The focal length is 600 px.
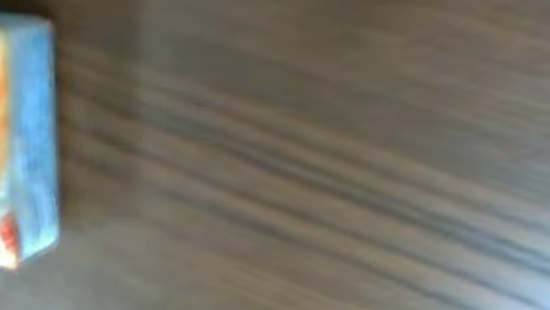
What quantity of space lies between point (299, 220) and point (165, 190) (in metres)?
0.043

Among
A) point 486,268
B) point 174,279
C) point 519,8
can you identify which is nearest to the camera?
point 519,8

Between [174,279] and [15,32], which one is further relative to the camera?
[174,279]

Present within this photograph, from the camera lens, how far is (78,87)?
0.179 metres

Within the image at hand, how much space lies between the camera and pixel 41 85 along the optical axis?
6.69 inches

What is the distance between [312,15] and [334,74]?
0.63 inches

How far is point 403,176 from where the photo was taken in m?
0.161

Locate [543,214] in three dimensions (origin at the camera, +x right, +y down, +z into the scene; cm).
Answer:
(6.6, 1.5, 15.4)

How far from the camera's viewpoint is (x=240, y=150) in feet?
0.561

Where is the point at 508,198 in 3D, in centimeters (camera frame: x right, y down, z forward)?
(5.8, 1.1, 15.5)

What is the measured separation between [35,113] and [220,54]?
5.8cm

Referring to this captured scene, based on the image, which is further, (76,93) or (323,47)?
(76,93)

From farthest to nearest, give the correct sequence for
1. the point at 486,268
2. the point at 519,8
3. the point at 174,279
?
1. the point at 174,279
2. the point at 486,268
3. the point at 519,8

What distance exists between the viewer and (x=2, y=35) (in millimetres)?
152

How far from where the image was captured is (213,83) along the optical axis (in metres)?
0.167

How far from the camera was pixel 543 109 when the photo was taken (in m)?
0.146

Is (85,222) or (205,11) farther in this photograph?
(85,222)

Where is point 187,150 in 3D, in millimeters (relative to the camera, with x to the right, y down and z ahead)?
(-26, -1, 176)

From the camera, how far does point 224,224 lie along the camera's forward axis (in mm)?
181

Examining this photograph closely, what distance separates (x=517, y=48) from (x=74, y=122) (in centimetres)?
12.5

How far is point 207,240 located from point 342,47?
0.072 m

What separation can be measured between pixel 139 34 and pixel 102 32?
0.012 meters

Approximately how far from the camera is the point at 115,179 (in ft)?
0.611
